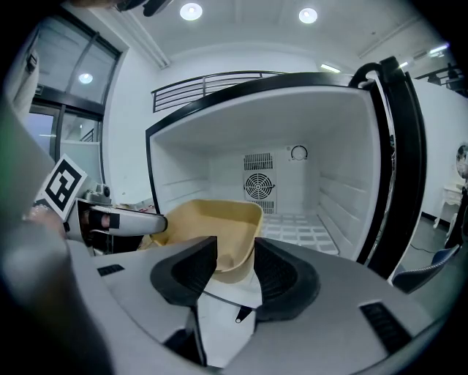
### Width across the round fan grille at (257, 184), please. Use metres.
0.083 m

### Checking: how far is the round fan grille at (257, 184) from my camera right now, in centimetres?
33.0 cm

